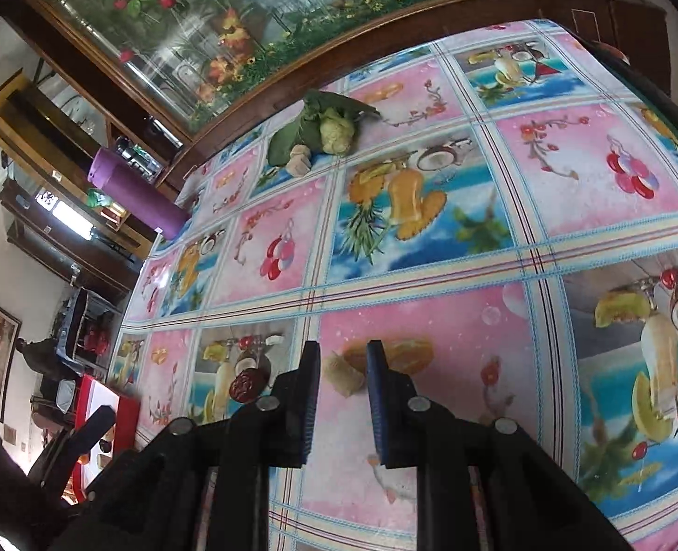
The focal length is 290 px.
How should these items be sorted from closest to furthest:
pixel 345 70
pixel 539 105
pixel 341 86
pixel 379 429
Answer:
1. pixel 379 429
2. pixel 539 105
3. pixel 341 86
4. pixel 345 70

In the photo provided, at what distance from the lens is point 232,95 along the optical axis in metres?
1.035

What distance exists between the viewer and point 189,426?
0.203 ft

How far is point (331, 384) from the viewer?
15.6cm

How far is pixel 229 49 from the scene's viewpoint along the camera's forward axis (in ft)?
2.749

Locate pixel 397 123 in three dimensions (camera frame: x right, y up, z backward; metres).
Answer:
(0.058, 0.151, -0.253)

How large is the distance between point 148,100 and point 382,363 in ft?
5.183

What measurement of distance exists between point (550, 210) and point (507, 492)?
0.151m

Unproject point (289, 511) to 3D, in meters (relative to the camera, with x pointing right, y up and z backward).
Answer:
(-0.029, -0.139, -0.125)

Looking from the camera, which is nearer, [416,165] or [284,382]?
[284,382]

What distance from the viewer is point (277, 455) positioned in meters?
0.065

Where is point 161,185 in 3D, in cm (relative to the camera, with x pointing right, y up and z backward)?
(-93.4, 47.5, -124.6)

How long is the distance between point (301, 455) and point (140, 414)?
1.090 feet

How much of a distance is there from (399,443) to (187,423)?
0.058 metres

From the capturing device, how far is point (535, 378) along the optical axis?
101mm

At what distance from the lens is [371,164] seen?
0.241 m

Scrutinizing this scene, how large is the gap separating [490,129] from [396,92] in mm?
141

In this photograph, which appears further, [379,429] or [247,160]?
[247,160]

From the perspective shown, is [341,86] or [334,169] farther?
[341,86]

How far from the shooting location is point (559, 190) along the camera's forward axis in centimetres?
13.2

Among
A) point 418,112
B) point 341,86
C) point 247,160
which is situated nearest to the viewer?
point 418,112

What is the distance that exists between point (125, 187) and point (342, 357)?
18.02 inches

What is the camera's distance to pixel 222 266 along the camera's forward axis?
0.293 metres
